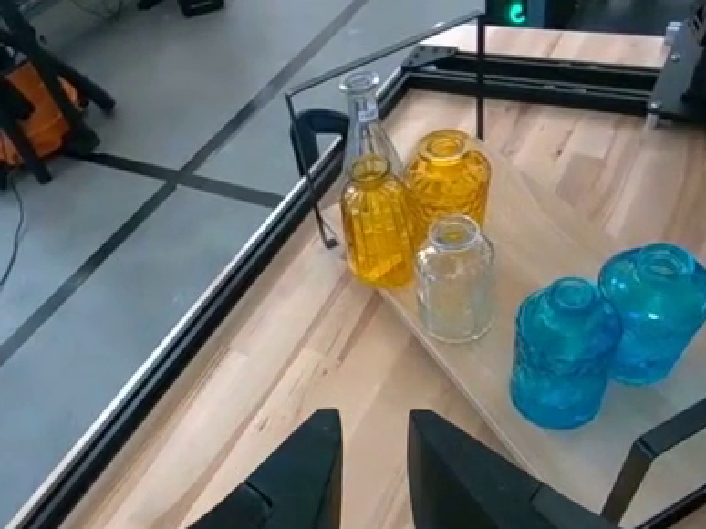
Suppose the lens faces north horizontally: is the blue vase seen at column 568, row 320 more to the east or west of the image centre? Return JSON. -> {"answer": "east"}
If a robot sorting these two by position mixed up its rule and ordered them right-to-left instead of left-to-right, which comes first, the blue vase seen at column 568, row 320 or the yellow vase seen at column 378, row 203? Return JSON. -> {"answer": "the blue vase"}
